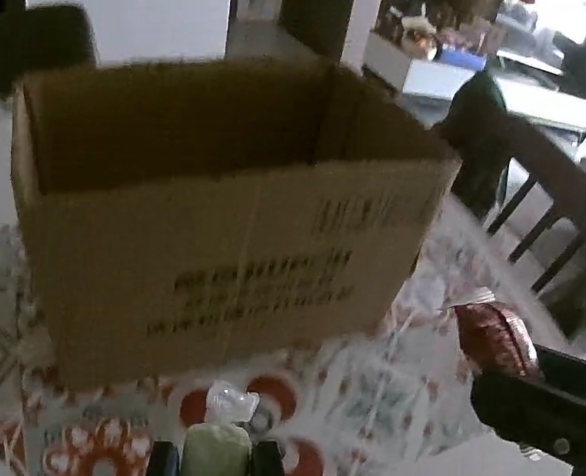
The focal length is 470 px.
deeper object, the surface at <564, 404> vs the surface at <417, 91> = The surface at <417, 91>
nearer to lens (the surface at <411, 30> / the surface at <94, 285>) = The surface at <94, 285>
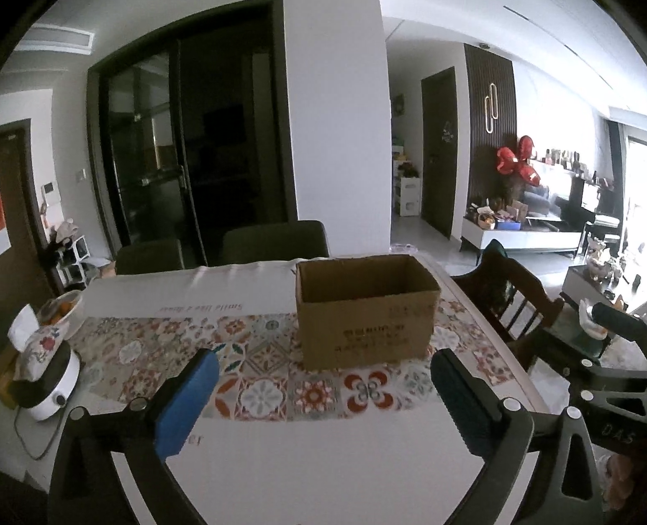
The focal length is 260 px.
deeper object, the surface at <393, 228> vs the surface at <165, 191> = The surface at <393, 228>
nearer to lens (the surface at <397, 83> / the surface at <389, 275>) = The surface at <389, 275>
